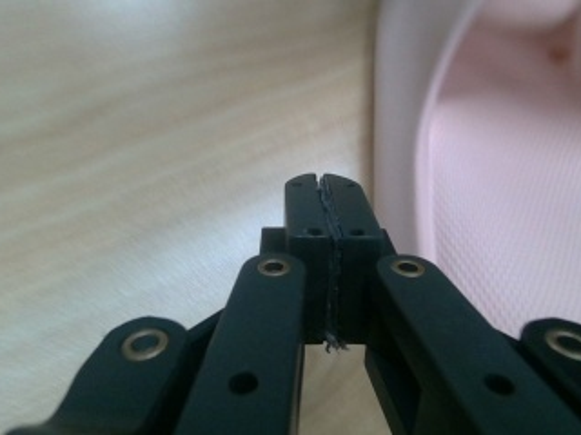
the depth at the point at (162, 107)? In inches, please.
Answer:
That's 6.0 in.
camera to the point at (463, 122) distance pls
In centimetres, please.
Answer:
Approximately 17.6 cm.
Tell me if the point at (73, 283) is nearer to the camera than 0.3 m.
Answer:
yes
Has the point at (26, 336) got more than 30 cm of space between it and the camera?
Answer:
no
